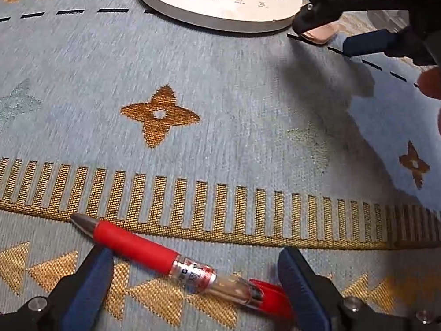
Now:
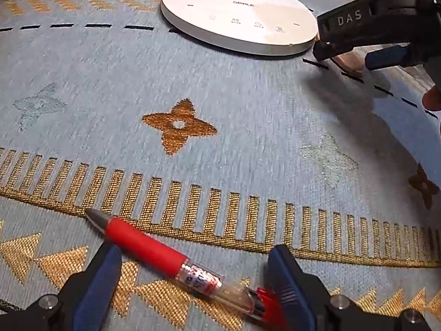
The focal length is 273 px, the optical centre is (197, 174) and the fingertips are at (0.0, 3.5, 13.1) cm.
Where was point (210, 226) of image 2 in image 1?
[199, 220]
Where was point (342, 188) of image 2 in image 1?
[332, 172]
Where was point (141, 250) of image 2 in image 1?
[131, 251]
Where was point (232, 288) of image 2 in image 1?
[227, 280]
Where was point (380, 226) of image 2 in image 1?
[371, 208]
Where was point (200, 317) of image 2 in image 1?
[194, 314]
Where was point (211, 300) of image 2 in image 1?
[204, 295]
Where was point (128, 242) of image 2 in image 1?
[118, 244]
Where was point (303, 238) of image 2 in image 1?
[293, 226]
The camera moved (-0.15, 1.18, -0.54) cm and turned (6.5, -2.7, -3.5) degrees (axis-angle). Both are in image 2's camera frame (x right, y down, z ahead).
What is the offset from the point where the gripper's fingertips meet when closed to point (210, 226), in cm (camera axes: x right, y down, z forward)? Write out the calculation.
Same point in image 1: (199, 220)
Lens distortion: small
Corrected for the turn = (199, 220) rotated by (-6.5, 2.7, 3.5) degrees = (208, 253)
Shift in y = 253 - 226 = 27 px
Pixels from centre = 253 - 174 = 79 px
Depth = (focal length · move down - pixels from centre · move ahead) / shift = (273 · 1.18 - 79 · (-0.54)) / 27 = (322.14 - (-42.66)) / 27 = 364.8 / 27 = 13.5 cm
Right of the camera = (x - centre x) · depth / focal length = (210 - 197) · 13.5 / 273 = 0.6 cm
Down from the camera = (y - centre y) · depth / focal length = (226 - 174) · 13.5 / 273 = 2.6 cm
Offset = (right, down, depth) - fingertips = (0.6, 2.6, 13.5) - (0.0, 3.5, 13.1) = (0.6, -0.9, 0.4) cm
Would the fingertips close on that exact spot? maybe
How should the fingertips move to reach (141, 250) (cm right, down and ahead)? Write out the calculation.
Same point in image 1: (131, 251)
Lens distortion: small
Corrected for the turn = (131, 251) rotated by (-6.5, 2.7, 3.5) degrees = (137, 281)
Shift in y = 281 - 250 = 31 px
Pixels from centre = 281 - 174 = 107 px
Depth = (focal length · move down - pixels from centre · move ahead) / shift = (273 · 1.18 - 107 · (-0.54)) / 31 = (322.14 - (-57.78)) / 31 = 379.92 / 31 = 12.3 cm
Right of the camera ≈ -2.6 cm
Down from the camera ≈ 3.6 cm
Offset = (right, down, depth) - fingertips = (-2.6, 3.6, 12.3) - (0.0, 3.5, 13.1) = (-2.6, 0.1, -0.8) cm
Would the fingertips close on that exact spot? maybe
